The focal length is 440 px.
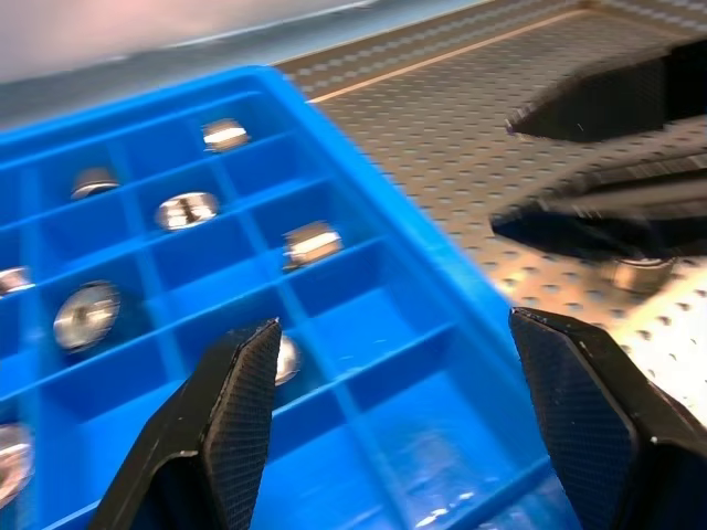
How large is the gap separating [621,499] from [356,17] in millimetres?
583

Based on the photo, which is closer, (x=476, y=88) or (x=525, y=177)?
(x=525, y=177)

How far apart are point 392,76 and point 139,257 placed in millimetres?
337

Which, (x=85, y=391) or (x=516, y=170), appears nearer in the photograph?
(x=85, y=391)

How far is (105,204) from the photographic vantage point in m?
0.23

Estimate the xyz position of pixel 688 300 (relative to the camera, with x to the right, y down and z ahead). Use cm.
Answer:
(18.0, 1.8, 23.2)

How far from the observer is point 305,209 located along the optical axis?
0.24 meters

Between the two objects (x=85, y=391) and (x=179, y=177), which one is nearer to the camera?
(x=85, y=391)

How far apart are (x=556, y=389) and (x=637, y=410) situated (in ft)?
0.06

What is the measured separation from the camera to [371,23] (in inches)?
20.83

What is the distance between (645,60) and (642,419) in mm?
128

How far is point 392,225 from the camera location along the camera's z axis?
19.0 cm

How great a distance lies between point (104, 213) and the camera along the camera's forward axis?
0.23 m

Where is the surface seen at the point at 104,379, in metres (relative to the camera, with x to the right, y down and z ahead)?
(-0.102, 0.046, 0.176)

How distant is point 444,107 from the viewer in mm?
400

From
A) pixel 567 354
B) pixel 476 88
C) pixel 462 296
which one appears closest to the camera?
pixel 567 354

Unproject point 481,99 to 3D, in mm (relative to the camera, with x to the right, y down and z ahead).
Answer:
(119, -157, 404)

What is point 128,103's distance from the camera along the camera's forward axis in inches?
10.15

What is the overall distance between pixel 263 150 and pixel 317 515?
0.19 m

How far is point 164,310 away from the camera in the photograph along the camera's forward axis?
7.84 inches

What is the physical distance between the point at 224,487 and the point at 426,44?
0.51 meters

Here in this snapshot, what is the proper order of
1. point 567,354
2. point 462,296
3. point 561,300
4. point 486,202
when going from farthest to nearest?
point 486,202 → point 561,300 → point 462,296 → point 567,354

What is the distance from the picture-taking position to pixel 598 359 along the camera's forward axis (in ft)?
0.24
